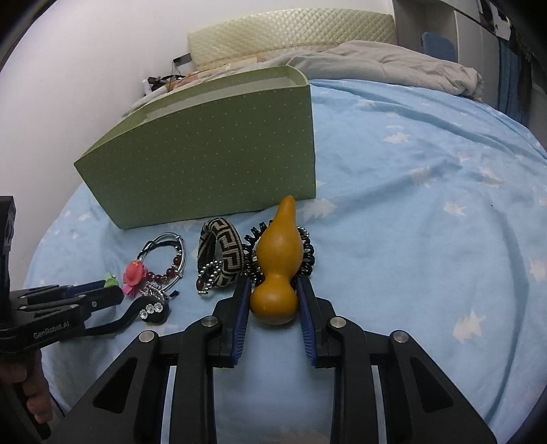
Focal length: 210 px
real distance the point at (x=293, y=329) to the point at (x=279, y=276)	0.035 metres
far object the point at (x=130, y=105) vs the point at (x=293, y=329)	The point at (x=130, y=105)
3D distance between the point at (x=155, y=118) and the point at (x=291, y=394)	0.208 metres
